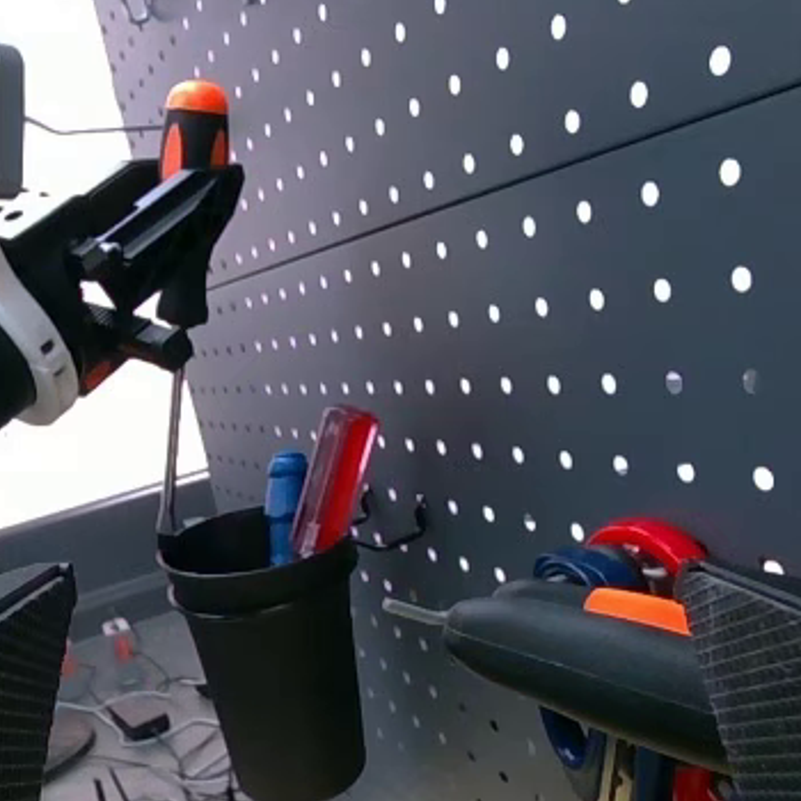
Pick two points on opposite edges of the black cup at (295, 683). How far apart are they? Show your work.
Actual size ≈ 12.7 cm
Edge pixels: (245, 511), (329, 796)
Size in pixels = √((329 − 245)² + (796 − 511)²) = 297 px
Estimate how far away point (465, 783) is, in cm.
40.9
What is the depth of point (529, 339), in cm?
27.4
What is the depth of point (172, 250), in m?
0.294
